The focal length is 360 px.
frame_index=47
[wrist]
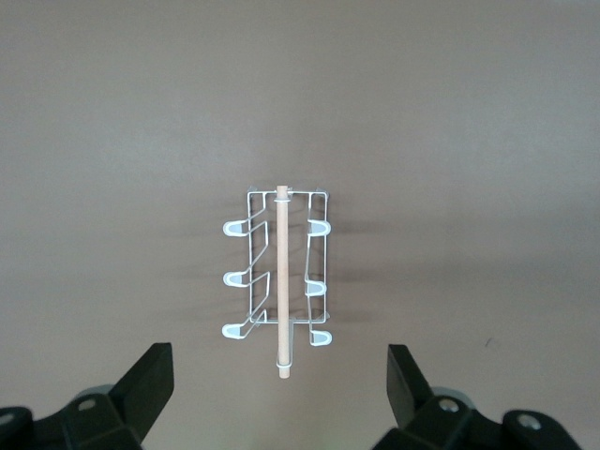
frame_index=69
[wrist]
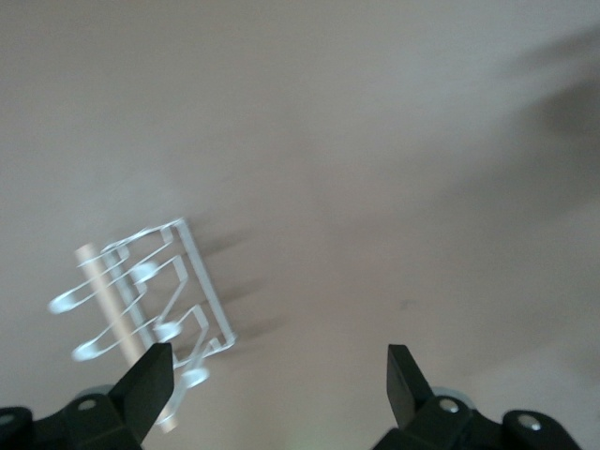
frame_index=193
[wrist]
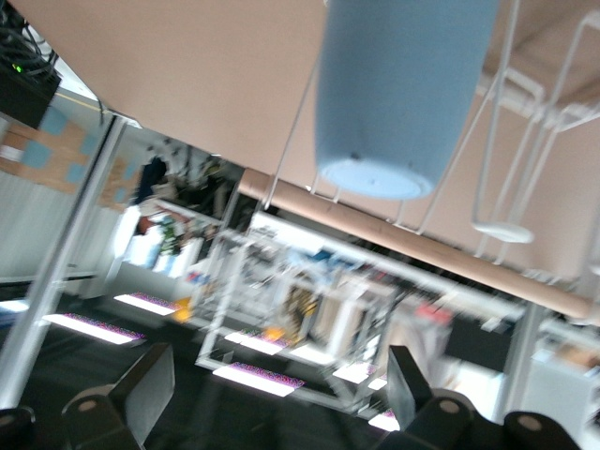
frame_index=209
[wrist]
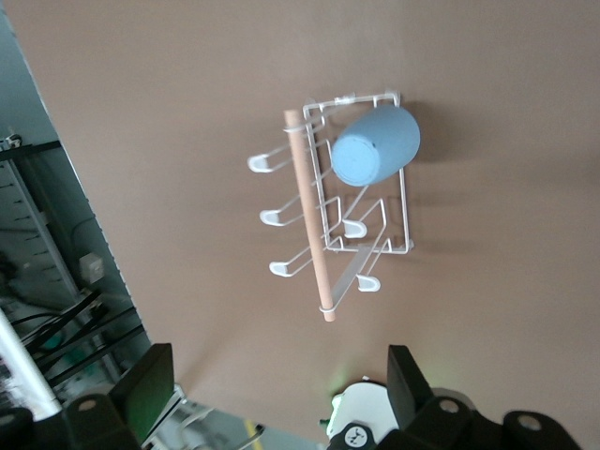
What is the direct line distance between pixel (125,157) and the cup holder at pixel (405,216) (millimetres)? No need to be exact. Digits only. 566
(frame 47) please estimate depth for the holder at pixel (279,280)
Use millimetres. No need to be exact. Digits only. 456
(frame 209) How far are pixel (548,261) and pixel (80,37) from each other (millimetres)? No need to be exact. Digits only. 842
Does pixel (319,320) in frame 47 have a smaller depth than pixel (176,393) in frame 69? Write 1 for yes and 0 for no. 0
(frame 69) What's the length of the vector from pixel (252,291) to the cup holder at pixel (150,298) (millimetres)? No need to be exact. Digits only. 169
